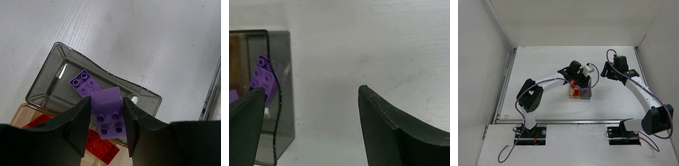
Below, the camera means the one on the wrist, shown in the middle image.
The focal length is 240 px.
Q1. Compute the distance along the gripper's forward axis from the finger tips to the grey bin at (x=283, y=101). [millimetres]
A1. 89 millimetres from the fingertips.

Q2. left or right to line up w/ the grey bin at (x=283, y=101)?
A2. Easy: left.

